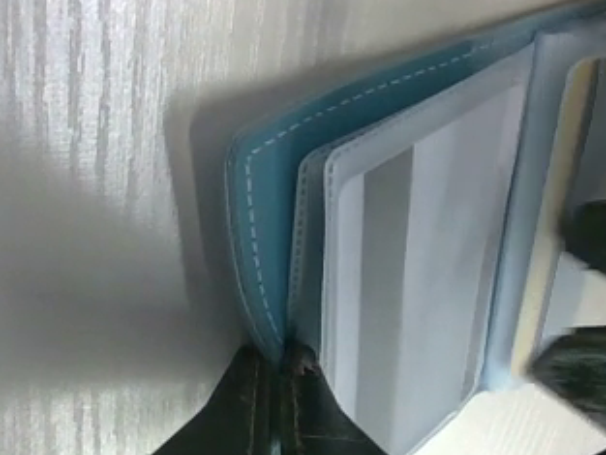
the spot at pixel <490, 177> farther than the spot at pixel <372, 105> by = 1 inch.
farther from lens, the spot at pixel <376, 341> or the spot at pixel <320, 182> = The spot at pixel <376, 341>.
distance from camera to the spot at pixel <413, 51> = 6 inches.
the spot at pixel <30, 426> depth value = 5 inches.
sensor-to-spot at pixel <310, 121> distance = 5 inches.
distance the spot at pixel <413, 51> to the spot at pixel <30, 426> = 4 inches.
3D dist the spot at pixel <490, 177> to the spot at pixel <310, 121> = 2 inches.
